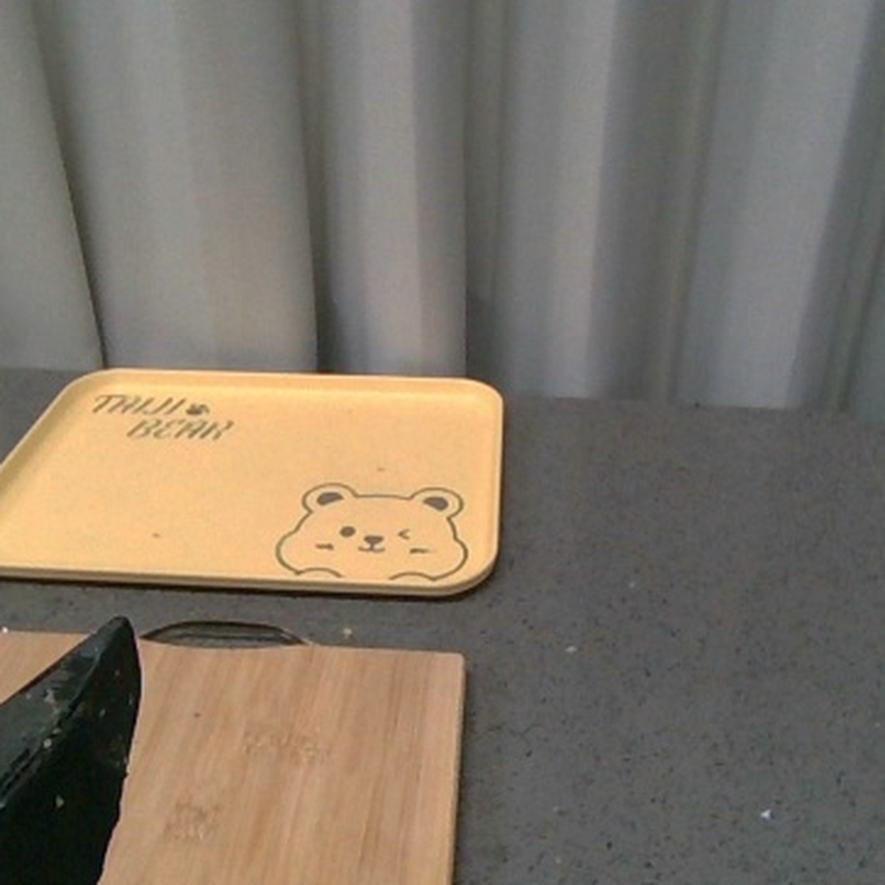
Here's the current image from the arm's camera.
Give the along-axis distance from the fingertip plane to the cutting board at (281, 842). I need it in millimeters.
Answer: 161 millimeters
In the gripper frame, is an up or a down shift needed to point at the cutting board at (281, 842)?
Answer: down
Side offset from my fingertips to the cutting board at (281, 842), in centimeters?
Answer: 6.7 centimeters to the left
